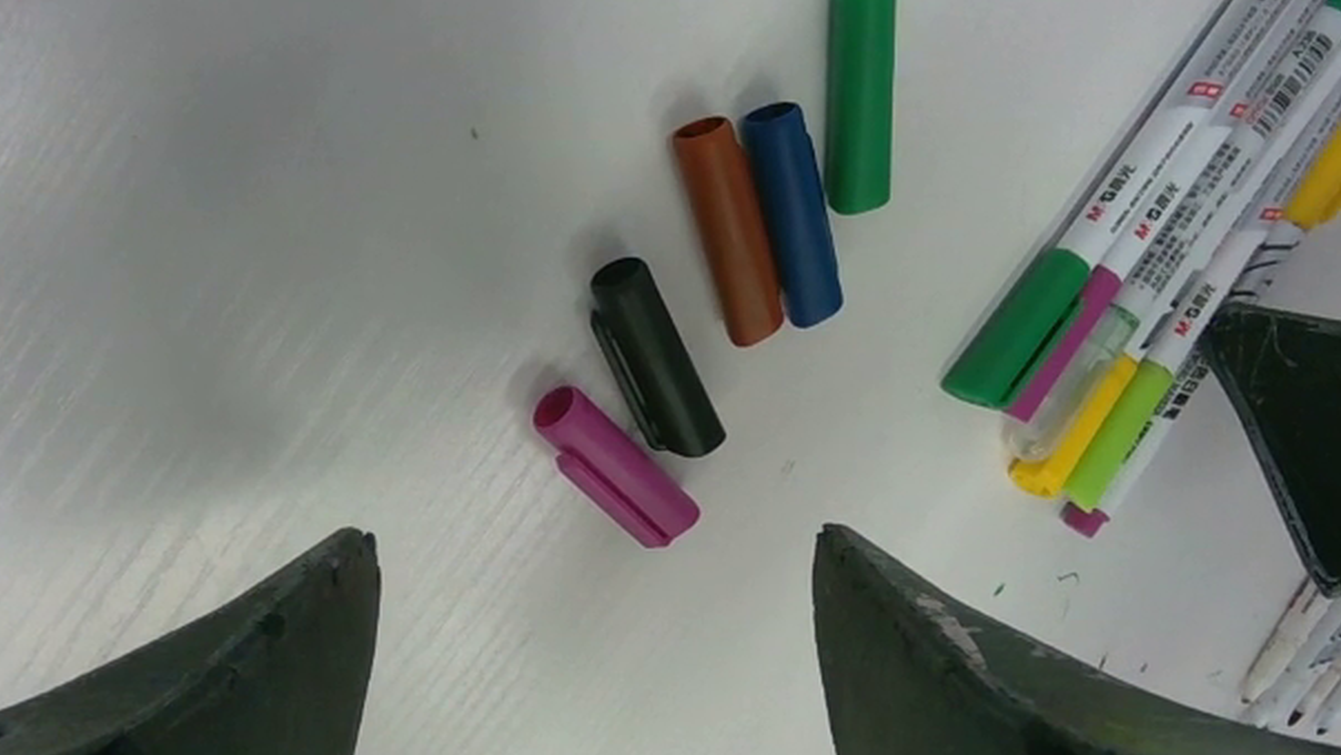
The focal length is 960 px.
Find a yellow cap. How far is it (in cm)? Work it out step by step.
Pixel: (1037, 478)
Edge pixels: (1026, 490), (1124, 390)
Size in the image = sqrt((1124 - 1026)^2 + (490 - 390)^2) = 140 px
Real size: about 3.6 cm
Distance = focal length * real size / size in the image = 960 * 3.6 / 140 = 24.7 cm
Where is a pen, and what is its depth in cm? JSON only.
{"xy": [1175, 256], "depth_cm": 23.3}
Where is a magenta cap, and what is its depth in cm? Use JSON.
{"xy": [607, 462], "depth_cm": 18.0}
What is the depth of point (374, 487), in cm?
17.0
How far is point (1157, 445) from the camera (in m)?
0.264
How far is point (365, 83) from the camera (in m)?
0.144
